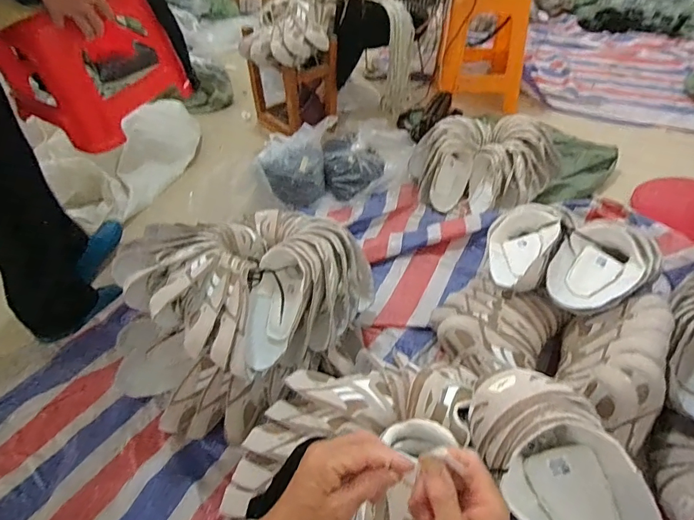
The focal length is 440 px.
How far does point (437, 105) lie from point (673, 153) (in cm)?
86.6

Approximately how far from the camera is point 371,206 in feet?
4.81

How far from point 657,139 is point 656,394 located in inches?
52.00

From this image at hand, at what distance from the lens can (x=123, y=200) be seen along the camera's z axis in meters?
1.47

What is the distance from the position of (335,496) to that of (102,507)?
707mm

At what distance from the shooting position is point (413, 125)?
5.606ft

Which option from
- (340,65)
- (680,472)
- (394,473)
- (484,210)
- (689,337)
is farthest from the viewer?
(340,65)

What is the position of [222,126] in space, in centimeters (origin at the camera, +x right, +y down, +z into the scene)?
(-51.9, -55.6, 181.9)

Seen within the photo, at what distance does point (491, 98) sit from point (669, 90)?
781mm

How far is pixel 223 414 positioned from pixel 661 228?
1268mm

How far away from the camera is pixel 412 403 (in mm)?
630

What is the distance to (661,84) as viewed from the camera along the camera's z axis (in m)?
1.94

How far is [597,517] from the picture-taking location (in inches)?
20.82

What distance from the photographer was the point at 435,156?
1410 mm

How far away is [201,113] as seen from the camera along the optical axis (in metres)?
1.83

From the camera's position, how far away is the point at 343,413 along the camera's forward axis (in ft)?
2.18

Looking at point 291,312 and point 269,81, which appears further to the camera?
point 269,81

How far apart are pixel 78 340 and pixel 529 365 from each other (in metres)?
1.01

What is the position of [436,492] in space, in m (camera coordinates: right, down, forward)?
(0.067, 0.172, 0.324)

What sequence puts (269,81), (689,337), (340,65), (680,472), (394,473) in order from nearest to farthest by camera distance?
(394,473)
(680,472)
(689,337)
(340,65)
(269,81)

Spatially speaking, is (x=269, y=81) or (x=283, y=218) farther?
(x=269, y=81)

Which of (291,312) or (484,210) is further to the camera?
(484,210)

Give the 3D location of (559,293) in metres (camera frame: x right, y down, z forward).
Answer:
(0.457, 0.073, 0.940)
